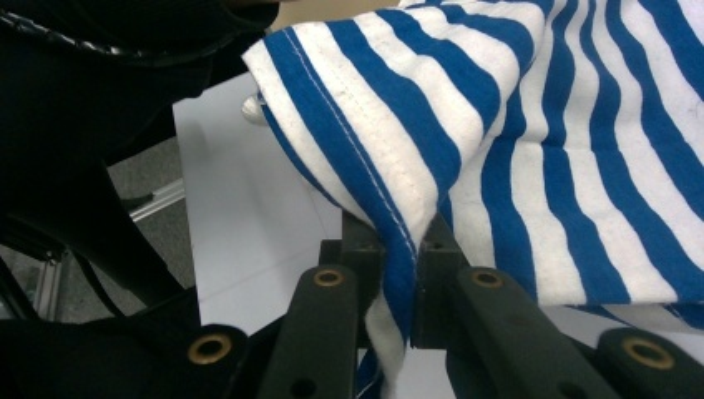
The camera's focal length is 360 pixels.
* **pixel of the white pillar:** white pillar not visible
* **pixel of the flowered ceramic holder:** not in view
